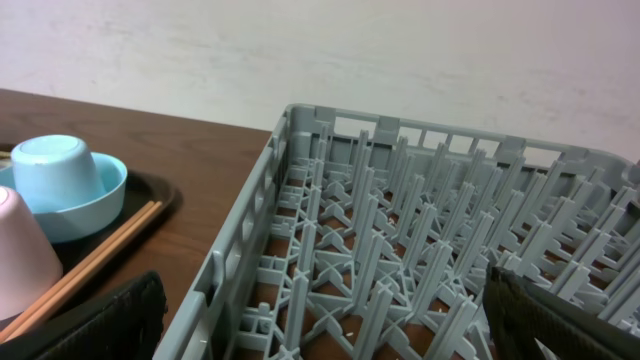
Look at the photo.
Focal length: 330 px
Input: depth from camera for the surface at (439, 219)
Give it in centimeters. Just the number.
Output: 41.2
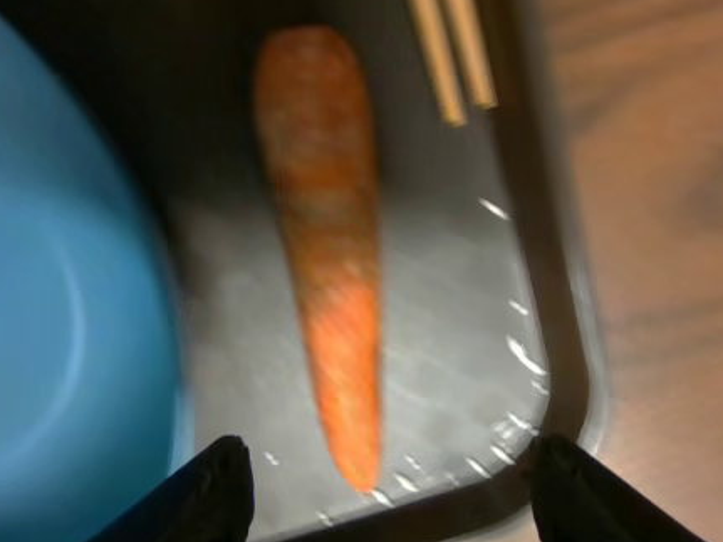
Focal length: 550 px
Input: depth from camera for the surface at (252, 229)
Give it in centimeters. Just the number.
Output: 15.5
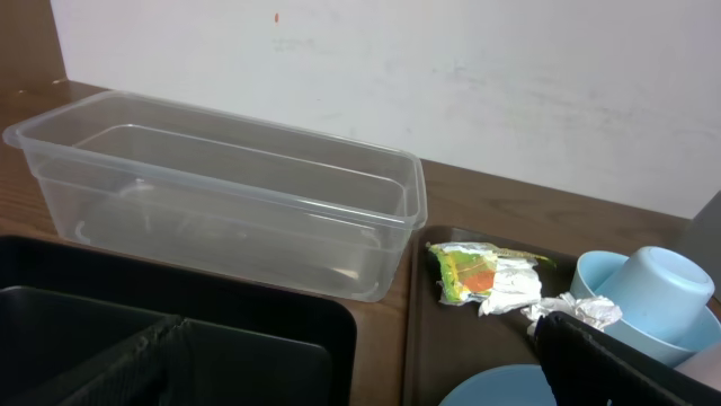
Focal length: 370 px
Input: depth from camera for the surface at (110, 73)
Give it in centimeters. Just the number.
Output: 61.0
